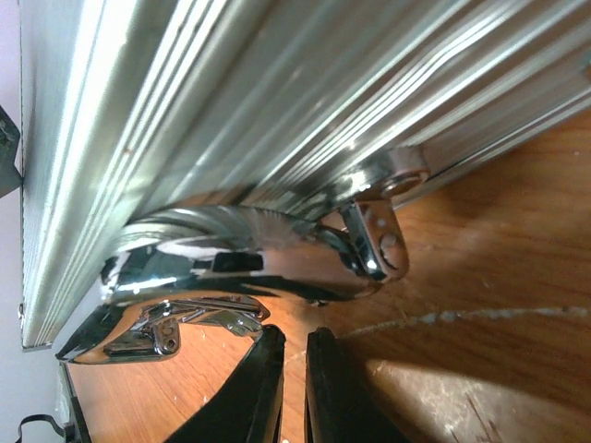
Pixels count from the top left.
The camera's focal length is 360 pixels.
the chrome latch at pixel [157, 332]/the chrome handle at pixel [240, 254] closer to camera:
chrome handle
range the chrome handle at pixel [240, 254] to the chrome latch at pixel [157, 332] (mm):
79
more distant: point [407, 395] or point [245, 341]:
point [245, 341]
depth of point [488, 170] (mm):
64
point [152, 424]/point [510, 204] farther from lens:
point [152, 424]
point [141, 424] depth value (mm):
229
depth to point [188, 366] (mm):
171
